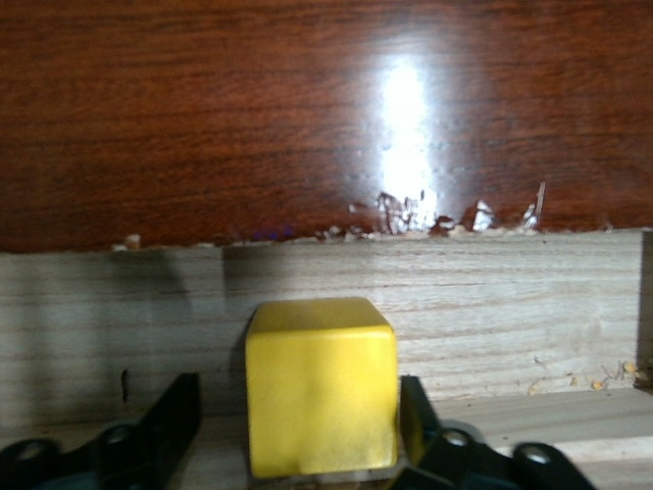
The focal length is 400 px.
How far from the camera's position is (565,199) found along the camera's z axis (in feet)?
0.29

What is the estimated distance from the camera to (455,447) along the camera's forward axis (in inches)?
4.10

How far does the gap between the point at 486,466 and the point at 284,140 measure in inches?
3.81

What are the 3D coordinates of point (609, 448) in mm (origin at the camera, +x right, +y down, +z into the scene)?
(108, 77, 150)

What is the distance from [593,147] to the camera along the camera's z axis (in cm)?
9.0

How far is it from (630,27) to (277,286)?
0.14 metres

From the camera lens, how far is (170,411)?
0.410 feet

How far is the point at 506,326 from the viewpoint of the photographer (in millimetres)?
182

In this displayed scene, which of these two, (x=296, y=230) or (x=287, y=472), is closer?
(x=296, y=230)

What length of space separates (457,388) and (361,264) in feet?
0.24

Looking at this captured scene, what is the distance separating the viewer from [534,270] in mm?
181

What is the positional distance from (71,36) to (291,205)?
55 millimetres

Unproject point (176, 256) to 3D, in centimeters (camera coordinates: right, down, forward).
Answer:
(-6.5, 0.4, 16.6)

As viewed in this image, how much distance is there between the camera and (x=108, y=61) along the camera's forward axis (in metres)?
0.08

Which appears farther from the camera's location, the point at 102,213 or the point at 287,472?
the point at 287,472

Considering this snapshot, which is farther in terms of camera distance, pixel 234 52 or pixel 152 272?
pixel 152 272

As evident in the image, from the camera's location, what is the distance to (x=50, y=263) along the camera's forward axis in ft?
0.53
